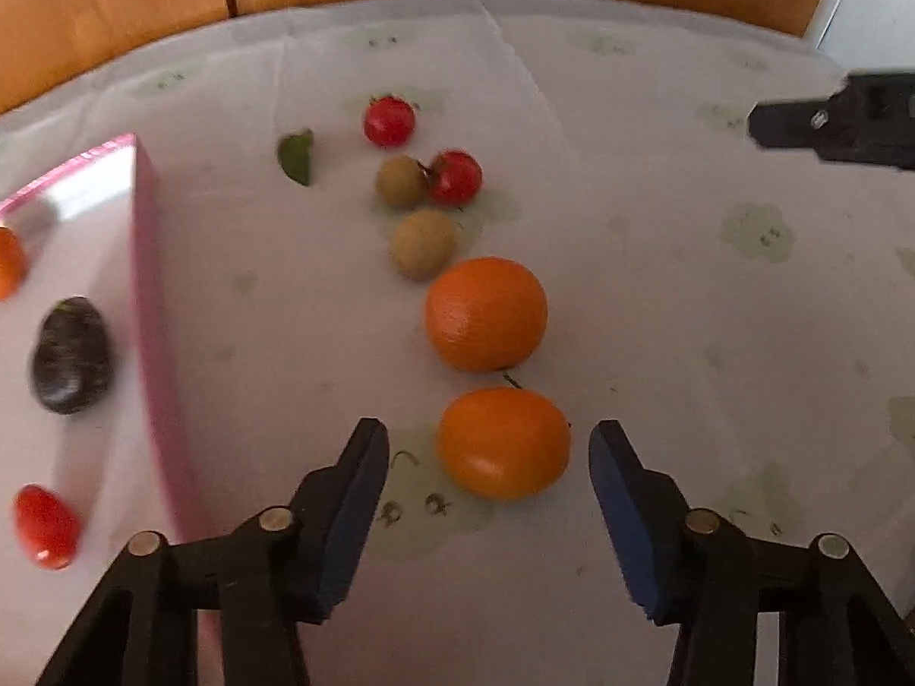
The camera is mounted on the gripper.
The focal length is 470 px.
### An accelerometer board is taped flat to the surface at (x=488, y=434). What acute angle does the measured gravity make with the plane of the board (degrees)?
76 degrees.

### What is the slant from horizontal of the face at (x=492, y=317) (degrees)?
31 degrees.

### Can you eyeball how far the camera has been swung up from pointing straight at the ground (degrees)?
28 degrees.

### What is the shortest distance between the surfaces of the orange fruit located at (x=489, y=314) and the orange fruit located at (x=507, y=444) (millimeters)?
11mm.

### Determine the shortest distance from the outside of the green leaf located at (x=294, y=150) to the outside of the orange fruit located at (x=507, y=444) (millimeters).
141mm.

